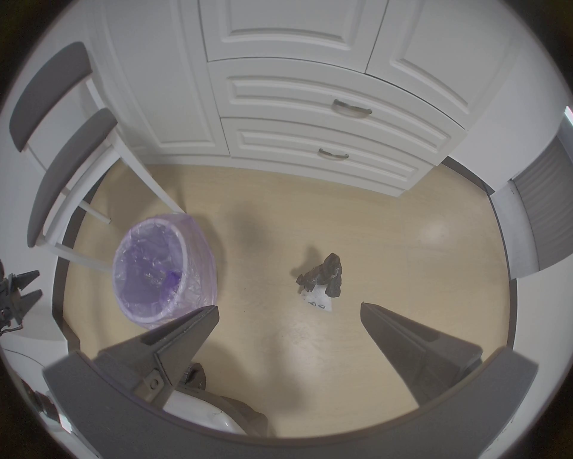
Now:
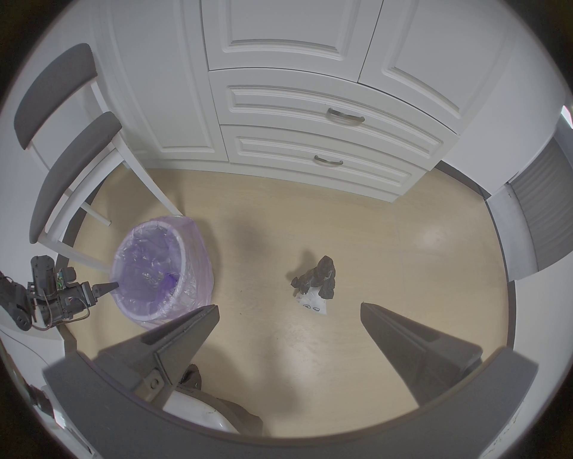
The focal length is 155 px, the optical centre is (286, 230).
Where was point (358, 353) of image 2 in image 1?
[363, 350]
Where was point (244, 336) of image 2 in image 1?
[249, 334]
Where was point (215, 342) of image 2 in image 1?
[219, 340]
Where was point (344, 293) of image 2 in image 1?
[350, 290]
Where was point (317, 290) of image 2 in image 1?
[323, 287]
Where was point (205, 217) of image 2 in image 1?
[207, 213]
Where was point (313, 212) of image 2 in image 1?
[317, 207]
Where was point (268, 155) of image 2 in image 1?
[270, 148]
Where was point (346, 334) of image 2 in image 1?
[351, 331]
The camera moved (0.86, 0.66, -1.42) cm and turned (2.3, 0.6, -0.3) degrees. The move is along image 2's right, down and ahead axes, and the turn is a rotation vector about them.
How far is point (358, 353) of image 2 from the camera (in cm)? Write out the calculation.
In image 1: (363, 350)
Lens distortion: too large to triangulate
Estimated depth ≈ 41.6 cm
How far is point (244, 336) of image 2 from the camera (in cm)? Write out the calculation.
In image 1: (249, 334)
Lens distortion: too large to triangulate
Estimated depth ≈ 42.3 cm
